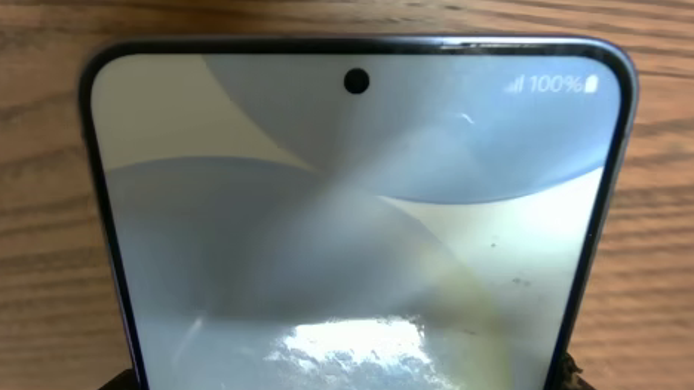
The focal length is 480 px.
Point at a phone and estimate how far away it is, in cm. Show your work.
Position in the image: (352, 183)
Opposite edges: (111, 264), (589, 264)
Apparent size = 589 − 111 = 478 px
True size ≈ 7.9 cm
Depth = focal length × true size ÷ apparent size = 480 × 7.9 ÷ 478 = 7.9 cm
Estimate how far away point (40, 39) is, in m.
0.122
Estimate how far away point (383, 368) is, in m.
0.087
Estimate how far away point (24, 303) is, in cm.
15.4
